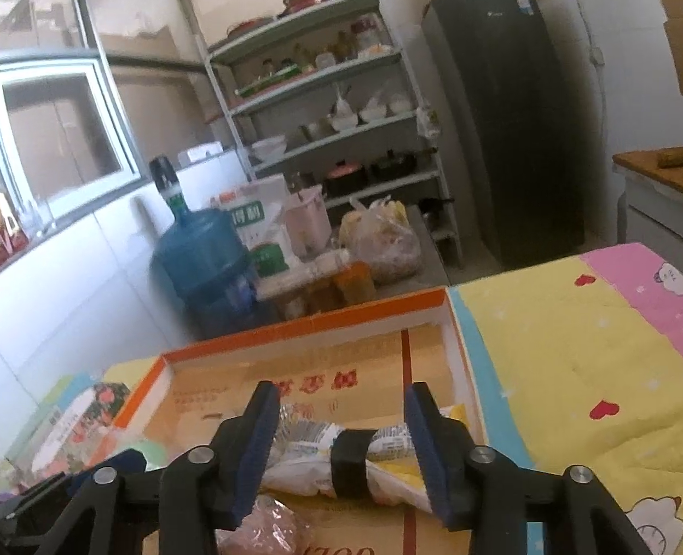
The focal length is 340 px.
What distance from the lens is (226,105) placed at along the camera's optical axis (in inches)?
62.41

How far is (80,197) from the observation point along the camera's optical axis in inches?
29.91

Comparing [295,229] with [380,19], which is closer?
[295,229]

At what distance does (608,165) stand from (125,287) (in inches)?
83.73

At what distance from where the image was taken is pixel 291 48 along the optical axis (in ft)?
5.609

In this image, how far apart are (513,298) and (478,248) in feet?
6.130

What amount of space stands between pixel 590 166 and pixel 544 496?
203.9 centimetres

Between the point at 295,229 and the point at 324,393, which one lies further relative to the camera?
the point at 295,229

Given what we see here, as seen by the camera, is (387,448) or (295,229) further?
(295,229)

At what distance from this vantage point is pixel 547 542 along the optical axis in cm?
5.3

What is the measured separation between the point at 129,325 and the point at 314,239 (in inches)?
31.51

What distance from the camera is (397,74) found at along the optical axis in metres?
1.715

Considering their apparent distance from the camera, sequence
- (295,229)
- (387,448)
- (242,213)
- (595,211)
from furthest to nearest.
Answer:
(595,211) > (295,229) > (242,213) > (387,448)

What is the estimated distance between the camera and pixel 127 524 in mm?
51

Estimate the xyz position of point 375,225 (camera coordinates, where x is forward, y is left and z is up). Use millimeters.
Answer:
(976, -97, 151)

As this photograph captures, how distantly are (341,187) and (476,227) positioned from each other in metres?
0.924

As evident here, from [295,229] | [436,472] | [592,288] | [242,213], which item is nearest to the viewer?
[436,472]

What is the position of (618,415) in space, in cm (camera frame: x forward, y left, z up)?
(12.8, -15.5, -7.3)

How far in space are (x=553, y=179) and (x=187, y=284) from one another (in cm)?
172.3

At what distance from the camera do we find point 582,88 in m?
1.220

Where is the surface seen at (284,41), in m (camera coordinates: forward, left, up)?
(1.682, 0.346, 1.451)

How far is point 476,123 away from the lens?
1.391 m

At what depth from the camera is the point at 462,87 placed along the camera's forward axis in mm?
1343
